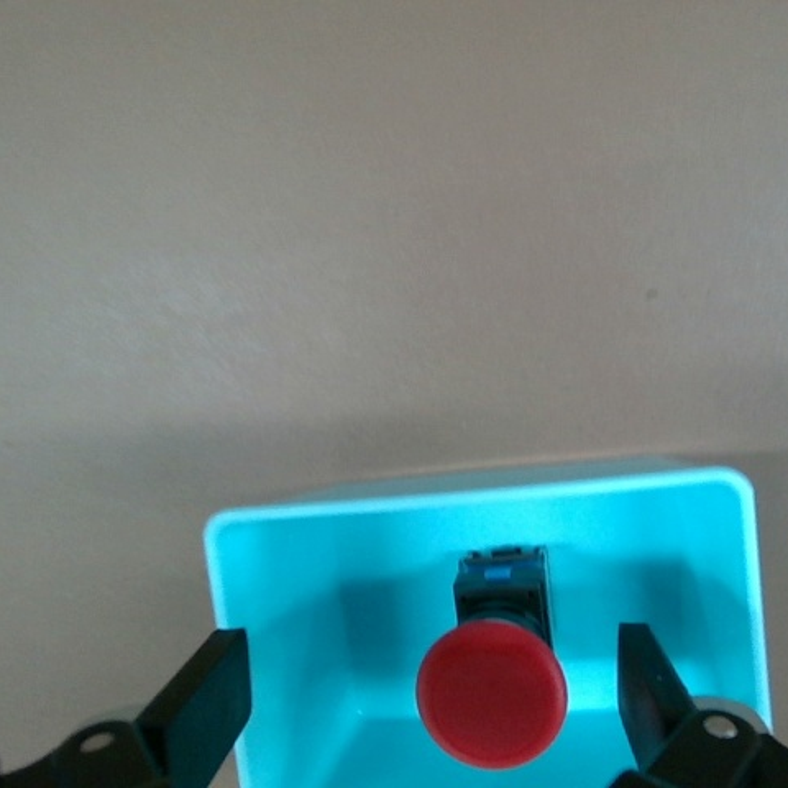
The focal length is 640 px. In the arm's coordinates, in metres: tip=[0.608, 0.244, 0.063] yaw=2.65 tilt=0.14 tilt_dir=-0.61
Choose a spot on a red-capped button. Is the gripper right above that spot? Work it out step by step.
Red-capped button: at (494, 688)
Going straight down, the gripper lands at: (436, 641)
Gap right in the picture ~ 0.016 m
Gap up in the picture ~ -0.009 m
Picture right, in the arm's axes = (cos(yaw), sin(yaw)) = (cos(2.65), sin(2.65)) = (-0.882, 0.472)
Picture up, in the arm's axes = (-sin(yaw), cos(yaw)) = (-0.472, -0.882)
Move = gap right * picture right + gap up * picture up = 0.016 * (-0.882, 0.472) + (-0.009) * (-0.472, -0.882) = (-0.010, 0.015) m
New position = tip + move = (0.608, 0.244) + (-0.010, 0.015) = (0.598, 0.259) m
Distance to move = sqrt((-0.010)**2 + 0.015**2) = 0.018 m
Lined up (within 0.02 m)? 0.018 < 0.02, so yes
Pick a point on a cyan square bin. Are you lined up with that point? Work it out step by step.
Cyan square bin: at (734, 542)
Going straight down, the gripper lands at: (436, 641)
Gap right in the picture ~ 0.077 m
Gap up in the picture ~ 0.024 m
Picture right, in the arm's axes = (cos(yaw), sin(yaw)) = (cos(2.65), sin(2.65)) = (-0.882, 0.472)
Picture up, in the arm's axes = (-sin(yaw), cos(yaw)) = (-0.472, -0.882)
Move = gap right * picture right + gap up * picture up = 0.077 * (-0.882, 0.472) + 0.024 * (-0.472, -0.882) = (-0.079, 0.015) m
New position = tip + move = (0.608, 0.244) + (-0.079, 0.015) = (0.529, 0.259) m
Distance to move = sqrt((-0.079)**2 + 0.015**2) = 0.080 m
Lined up (within 0.02 m)? 0.080 >= 0.02, so no
